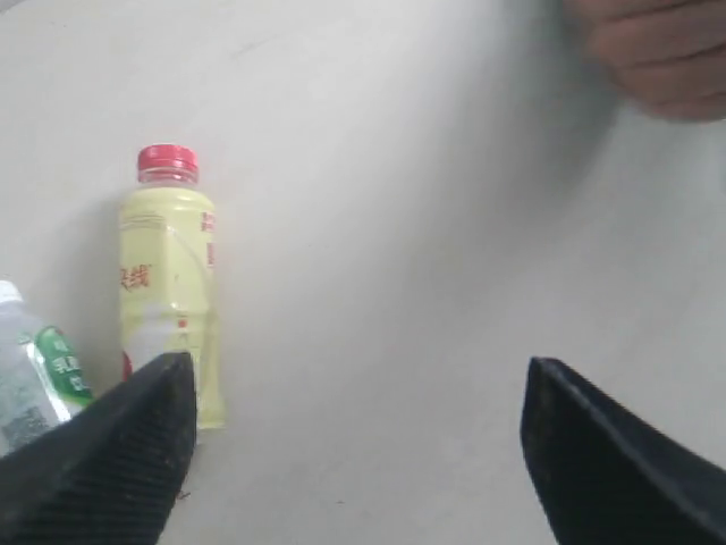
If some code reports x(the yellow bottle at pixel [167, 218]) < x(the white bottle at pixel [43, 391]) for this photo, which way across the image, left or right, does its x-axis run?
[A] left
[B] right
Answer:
A
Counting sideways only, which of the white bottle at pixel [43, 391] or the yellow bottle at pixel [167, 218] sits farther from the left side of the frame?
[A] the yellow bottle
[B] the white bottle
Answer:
A
